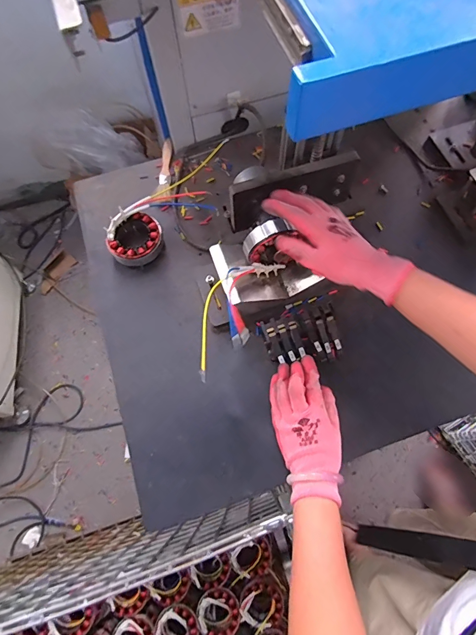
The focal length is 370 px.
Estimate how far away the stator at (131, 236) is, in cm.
61.1
